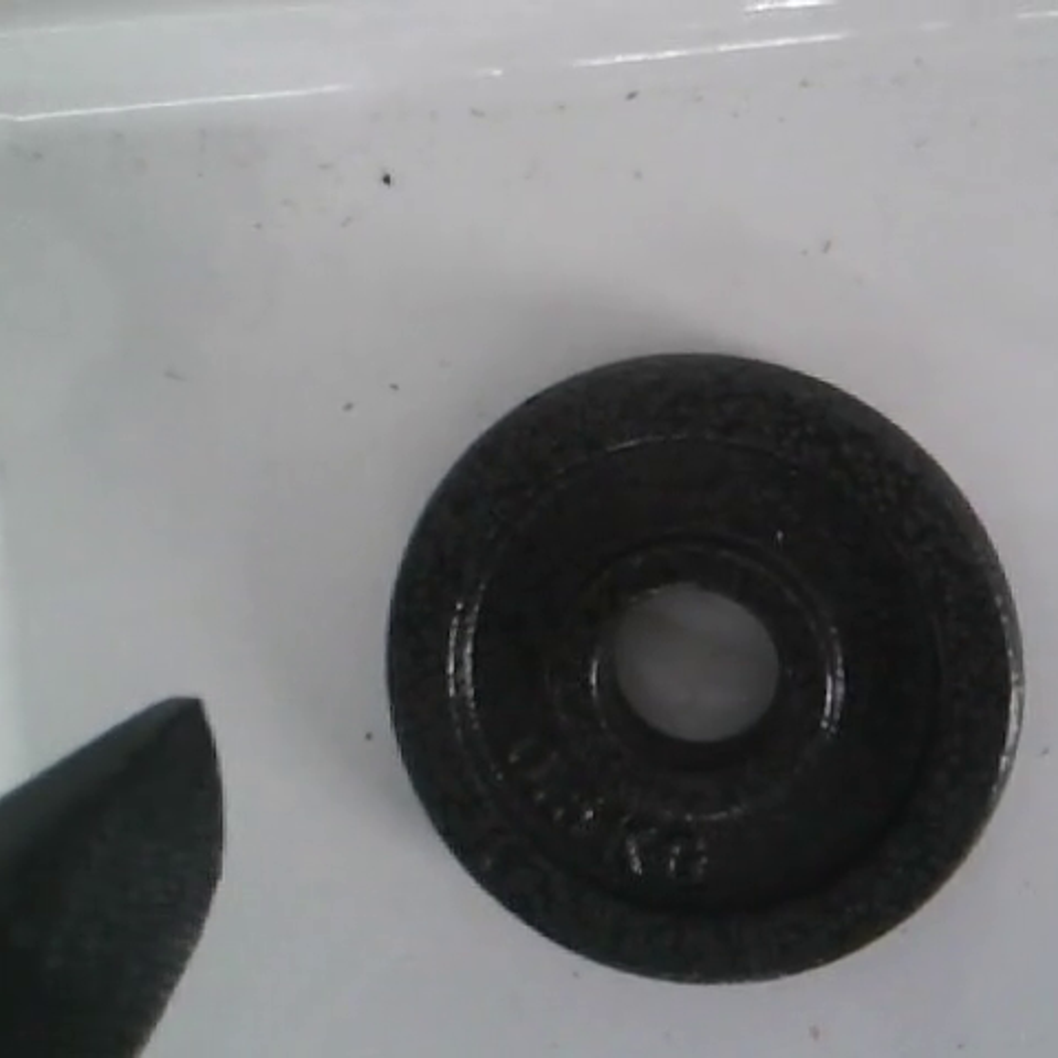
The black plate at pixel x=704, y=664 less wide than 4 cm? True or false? False.
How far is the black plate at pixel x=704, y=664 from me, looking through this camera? Approx. 17.0 cm.
